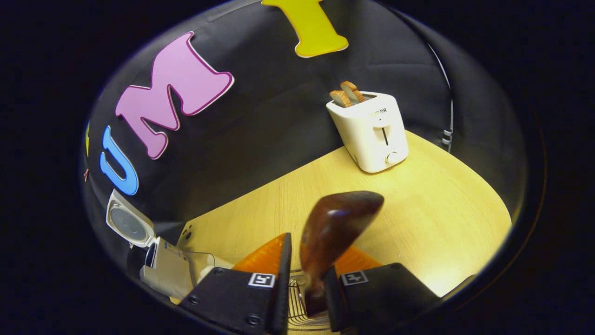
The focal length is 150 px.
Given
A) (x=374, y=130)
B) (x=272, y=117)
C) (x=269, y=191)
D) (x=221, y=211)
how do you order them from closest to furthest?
(x=374, y=130), (x=272, y=117), (x=269, y=191), (x=221, y=211)

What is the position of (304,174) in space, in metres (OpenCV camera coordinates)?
(0.017, 0.010, 0.439)

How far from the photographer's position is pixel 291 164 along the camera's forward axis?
0.47 m

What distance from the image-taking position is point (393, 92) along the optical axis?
1.032ft

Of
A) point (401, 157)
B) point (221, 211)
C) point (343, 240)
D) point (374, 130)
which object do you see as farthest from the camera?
point (221, 211)

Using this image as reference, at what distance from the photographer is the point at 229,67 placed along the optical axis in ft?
0.72

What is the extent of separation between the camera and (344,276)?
6.1 cm

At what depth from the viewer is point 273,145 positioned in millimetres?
411

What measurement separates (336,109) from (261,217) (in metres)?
0.35

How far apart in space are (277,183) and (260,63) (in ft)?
1.31

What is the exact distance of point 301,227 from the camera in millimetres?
286

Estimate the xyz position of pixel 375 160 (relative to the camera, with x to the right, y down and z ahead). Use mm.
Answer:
(149, -23, 259)

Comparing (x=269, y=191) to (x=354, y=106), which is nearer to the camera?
(x=354, y=106)

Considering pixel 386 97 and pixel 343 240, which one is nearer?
pixel 343 240

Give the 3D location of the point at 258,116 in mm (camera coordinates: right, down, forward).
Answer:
(-102, -156, 337)

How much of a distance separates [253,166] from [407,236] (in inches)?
17.34

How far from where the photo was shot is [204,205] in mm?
534

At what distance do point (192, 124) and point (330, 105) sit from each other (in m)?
0.35

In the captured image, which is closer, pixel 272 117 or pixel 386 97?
pixel 386 97

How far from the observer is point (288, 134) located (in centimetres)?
39.7

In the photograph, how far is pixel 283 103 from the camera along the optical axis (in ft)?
1.08

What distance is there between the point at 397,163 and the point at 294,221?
10.75 inches

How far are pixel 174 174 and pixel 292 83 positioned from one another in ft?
1.61
